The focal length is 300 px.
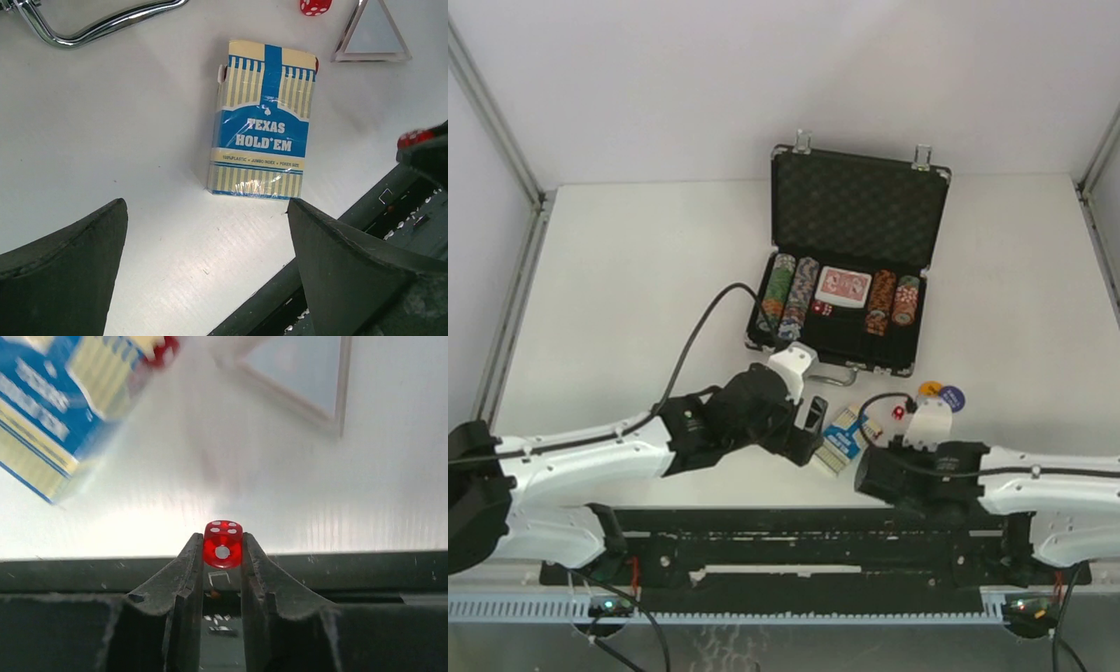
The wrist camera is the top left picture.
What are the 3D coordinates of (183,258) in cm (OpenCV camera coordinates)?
(-3.0, 6.8, 22.3)

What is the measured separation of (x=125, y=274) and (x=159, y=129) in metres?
0.108

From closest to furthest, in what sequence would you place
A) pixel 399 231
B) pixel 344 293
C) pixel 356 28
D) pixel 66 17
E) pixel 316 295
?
pixel 344 293, pixel 316 295, pixel 66 17, pixel 356 28, pixel 399 231

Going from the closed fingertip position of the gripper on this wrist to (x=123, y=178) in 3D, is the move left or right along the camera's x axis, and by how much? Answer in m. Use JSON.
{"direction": "left", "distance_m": 0.063}

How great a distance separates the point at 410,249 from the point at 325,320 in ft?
0.687

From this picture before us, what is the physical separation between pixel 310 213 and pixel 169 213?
0.409 feet

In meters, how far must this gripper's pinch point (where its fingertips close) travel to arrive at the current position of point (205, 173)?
0.077

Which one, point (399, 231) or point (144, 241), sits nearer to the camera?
point (144, 241)

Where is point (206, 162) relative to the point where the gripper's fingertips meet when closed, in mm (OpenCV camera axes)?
(-5, -23, 75)

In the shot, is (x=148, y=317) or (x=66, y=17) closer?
(x=66, y=17)

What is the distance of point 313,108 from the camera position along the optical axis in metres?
0.242

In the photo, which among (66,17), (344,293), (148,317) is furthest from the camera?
(148,317)

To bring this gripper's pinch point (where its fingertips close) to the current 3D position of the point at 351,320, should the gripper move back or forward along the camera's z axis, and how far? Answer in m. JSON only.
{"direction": "back", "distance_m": 0.064}

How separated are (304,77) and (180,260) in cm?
16.0

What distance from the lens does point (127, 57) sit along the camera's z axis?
8.15 inches

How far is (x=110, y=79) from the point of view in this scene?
0.205m

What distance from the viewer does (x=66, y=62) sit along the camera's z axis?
0.198 m

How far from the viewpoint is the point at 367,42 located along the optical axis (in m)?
0.244

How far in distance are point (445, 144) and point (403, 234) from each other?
0.352 ft

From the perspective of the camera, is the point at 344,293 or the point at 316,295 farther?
the point at 316,295

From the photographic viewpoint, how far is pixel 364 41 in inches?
9.58

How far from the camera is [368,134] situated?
25.5 centimetres

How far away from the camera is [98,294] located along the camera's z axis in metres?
0.107

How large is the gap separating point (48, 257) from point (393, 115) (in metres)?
0.272

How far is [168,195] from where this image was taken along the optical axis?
21.8 centimetres

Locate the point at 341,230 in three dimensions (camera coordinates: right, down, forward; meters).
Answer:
(0.039, 0.021, 0.101)

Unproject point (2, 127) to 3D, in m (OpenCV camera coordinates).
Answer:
(-0.146, -0.027, 0.191)
